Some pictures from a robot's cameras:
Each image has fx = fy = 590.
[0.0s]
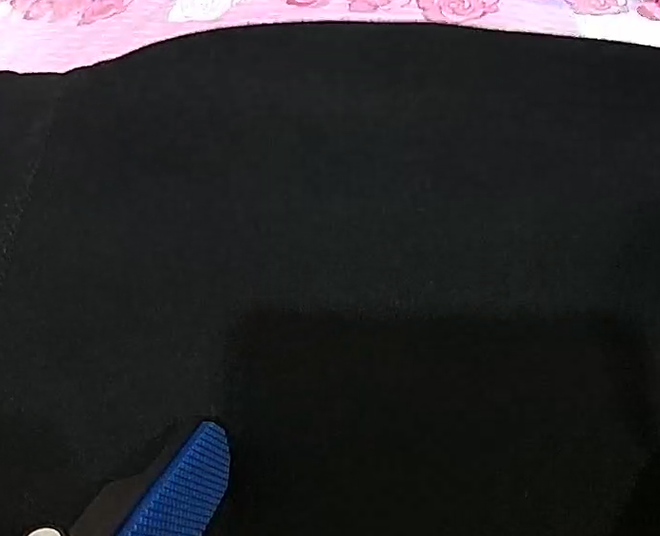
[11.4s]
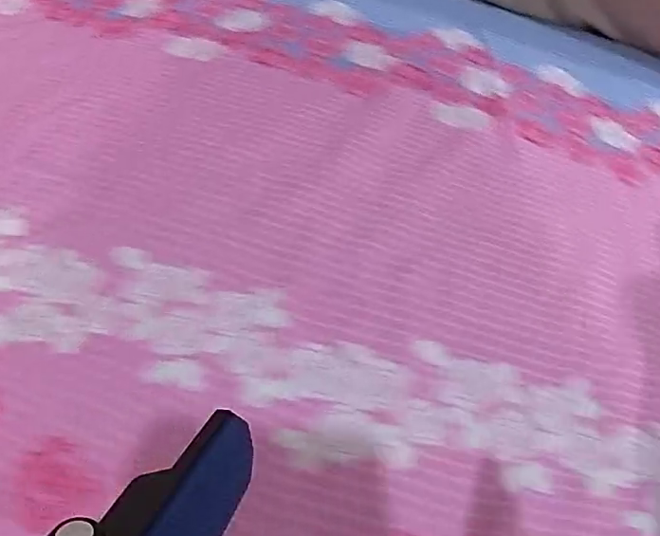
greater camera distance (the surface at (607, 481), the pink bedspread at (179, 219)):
The pink bedspread at (179, 219).
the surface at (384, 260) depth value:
11.2 inches.
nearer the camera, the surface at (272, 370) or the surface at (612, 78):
The surface at (272, 370).
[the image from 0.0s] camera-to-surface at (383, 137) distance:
6.1 inches.
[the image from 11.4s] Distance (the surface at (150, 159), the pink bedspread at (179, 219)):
2.0 inches.
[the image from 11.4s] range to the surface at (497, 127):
14.7 inches.
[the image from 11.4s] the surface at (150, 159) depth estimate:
12.4 inches.
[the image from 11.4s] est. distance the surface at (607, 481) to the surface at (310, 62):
12.8 inches.
